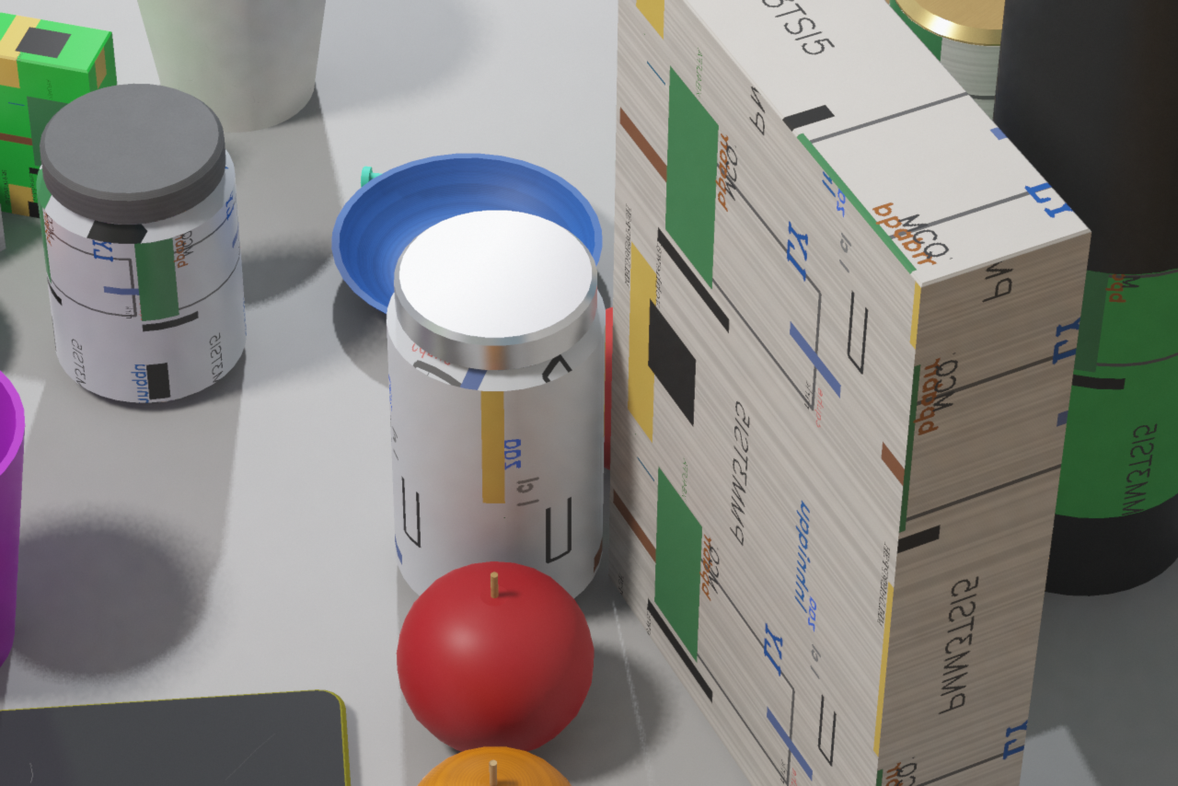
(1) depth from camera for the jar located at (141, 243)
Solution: Roughly 138 cm from the viewpoint.
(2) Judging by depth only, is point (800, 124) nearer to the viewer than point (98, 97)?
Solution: Yep.
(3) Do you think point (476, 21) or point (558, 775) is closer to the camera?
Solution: Point (558, 775) is nearer the lens.
